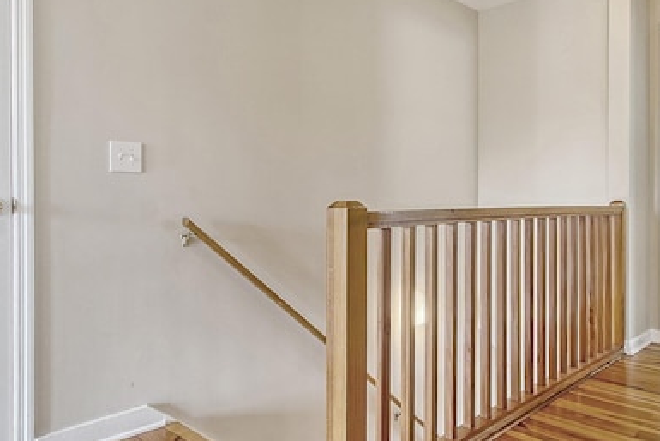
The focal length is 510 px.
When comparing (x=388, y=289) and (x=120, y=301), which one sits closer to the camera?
(x=388, y=289)

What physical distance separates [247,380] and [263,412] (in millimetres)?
201

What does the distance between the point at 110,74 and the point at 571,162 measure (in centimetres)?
271

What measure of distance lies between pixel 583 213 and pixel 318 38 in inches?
64.7

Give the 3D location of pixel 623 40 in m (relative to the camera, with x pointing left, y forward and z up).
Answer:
(-1.75, 2.97, 1.07)

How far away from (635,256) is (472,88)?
5.39 ft

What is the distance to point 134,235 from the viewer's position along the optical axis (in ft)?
6.79

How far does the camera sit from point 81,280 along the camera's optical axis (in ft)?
6.38

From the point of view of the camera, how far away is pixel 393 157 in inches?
126

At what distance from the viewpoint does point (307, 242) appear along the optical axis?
2.69 metres

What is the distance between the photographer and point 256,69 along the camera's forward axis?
248 cm

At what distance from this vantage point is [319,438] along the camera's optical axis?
2.73 metres

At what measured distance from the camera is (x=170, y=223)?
85.5 inches

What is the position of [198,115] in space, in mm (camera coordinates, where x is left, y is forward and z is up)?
(558, 2268, 446)

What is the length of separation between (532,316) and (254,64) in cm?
171

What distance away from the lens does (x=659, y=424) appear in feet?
6.46

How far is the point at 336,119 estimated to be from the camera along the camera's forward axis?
9.39ft

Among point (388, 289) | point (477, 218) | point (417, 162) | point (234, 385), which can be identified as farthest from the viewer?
point (417, 162)

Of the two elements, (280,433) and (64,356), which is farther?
(280,433)

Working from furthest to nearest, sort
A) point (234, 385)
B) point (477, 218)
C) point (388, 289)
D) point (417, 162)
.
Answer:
point (417, 162) → point (234, 385) → point (477, 218) → point (388, 289)

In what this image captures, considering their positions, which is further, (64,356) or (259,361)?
(259,361)

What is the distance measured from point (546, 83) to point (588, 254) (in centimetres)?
138

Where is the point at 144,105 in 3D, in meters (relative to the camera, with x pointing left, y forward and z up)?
(0.72, 2.11, 0.45)
